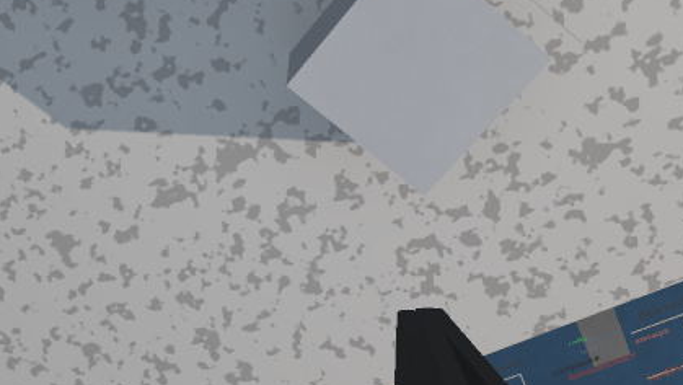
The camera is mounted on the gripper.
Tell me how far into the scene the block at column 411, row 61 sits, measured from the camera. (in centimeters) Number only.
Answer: 18.8
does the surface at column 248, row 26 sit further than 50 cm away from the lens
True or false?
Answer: False
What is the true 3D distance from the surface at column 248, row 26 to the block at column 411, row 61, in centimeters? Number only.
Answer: 6.2
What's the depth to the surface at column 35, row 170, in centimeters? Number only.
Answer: 24.0
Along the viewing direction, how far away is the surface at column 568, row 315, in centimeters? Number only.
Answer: 26.6
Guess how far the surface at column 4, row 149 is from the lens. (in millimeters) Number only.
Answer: 237
